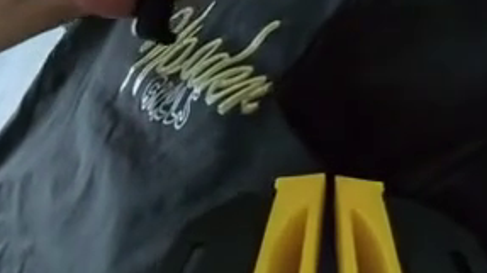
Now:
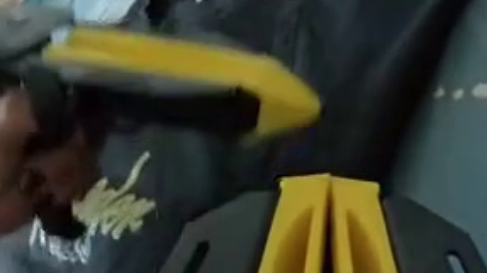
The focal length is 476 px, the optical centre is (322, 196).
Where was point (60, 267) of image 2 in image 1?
[148, 125]
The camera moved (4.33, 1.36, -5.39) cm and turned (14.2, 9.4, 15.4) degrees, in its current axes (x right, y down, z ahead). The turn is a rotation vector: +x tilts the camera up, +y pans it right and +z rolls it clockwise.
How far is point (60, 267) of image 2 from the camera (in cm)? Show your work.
Same point in image 1: (148, 125)
Lens distortion: too large to triangulate
Depth ≈ 39.7 cm
